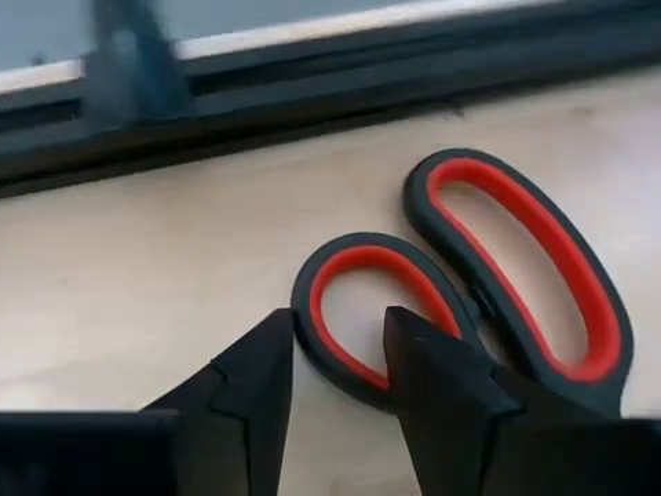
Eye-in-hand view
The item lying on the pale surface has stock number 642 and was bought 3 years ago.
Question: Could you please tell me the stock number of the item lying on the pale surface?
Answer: Stock number 642.

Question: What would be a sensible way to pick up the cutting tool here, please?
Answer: Grip it firmly by one of its handle loops and keep clear of the blades.

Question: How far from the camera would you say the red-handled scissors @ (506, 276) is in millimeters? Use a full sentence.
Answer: The red-handled scissors @ (506, 276) is at a depth of 113 mm.

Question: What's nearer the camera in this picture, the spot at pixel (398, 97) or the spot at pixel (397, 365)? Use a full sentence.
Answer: Of the two, the spot at pixel (398, 97) and the spot at pixel (397, 365), the one nearest the camera is the spot at pixel (397, 365).

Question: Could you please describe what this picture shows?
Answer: A close-up from a gripper's camera shows its two dark fingers over a pair of scissors with black and red handles, lying on a pale surface near a dark rail-like edge.

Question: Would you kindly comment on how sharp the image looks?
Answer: The image is rather soft, with noticeable blur towards the top.

